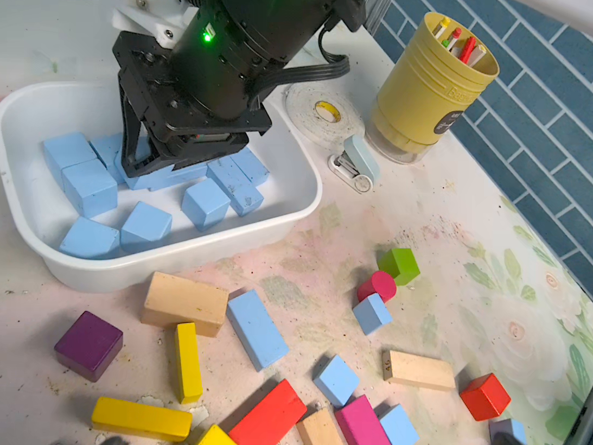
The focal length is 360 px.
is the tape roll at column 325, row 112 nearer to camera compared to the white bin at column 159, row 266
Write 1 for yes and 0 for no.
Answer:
0
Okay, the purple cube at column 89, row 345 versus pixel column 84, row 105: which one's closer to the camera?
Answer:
the purple cube at column 89, row 345
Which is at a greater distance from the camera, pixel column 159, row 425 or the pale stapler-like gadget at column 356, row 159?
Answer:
the pale stapler-like gadget at column 356, row 159
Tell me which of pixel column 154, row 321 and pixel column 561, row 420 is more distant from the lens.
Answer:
pixel column 561, row 420
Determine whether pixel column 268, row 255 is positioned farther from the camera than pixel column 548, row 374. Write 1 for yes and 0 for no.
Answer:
0
